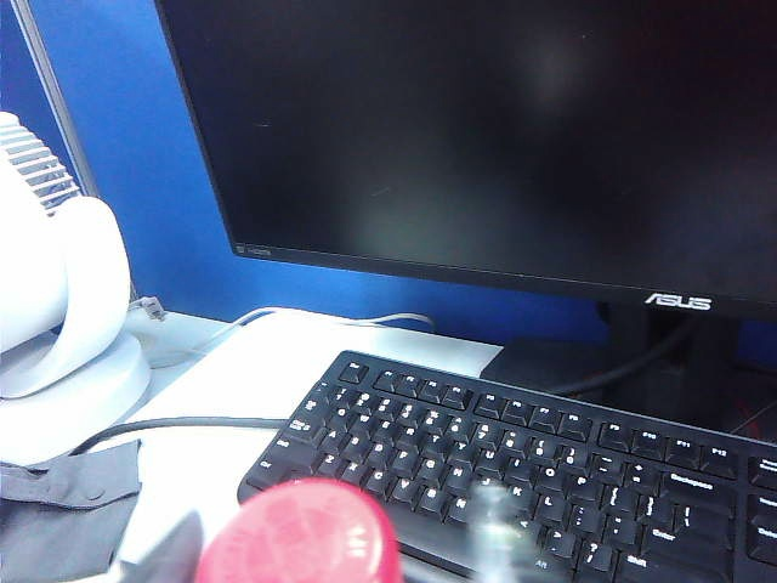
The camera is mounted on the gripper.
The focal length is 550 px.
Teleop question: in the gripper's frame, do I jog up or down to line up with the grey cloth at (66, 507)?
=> down
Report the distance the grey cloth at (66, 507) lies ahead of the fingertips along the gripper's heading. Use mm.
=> about 179mm
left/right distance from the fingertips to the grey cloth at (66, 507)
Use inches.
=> 8.7in left
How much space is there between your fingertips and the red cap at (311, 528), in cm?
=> about 0.8cm
